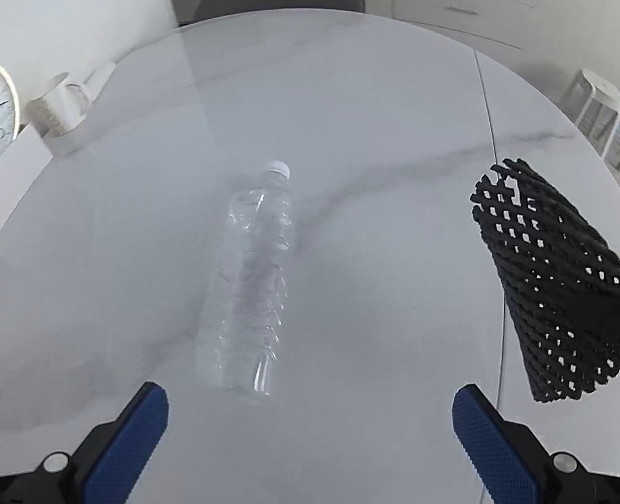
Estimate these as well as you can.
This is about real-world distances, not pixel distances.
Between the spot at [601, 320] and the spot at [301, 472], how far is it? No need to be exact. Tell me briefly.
I'd say 0.22 m.
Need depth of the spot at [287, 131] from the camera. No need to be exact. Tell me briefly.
Approximately 0.43 m.
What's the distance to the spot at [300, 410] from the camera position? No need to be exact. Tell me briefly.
0.25 m from the camera.
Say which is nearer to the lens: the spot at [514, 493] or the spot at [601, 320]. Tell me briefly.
the spot at [514, 493]
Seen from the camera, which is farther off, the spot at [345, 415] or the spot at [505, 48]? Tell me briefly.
It would be the spot at [505, 48].
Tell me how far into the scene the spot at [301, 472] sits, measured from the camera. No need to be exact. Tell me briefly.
That's 0.22 m.
